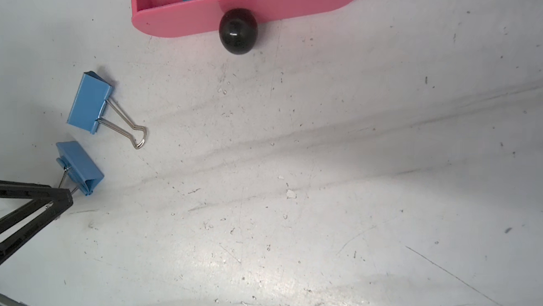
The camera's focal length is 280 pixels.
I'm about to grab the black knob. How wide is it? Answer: 2.9 centimetres
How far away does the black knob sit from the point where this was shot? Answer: 20.8 centimetres
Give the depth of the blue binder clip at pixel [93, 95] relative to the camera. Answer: 26.6 centimetres
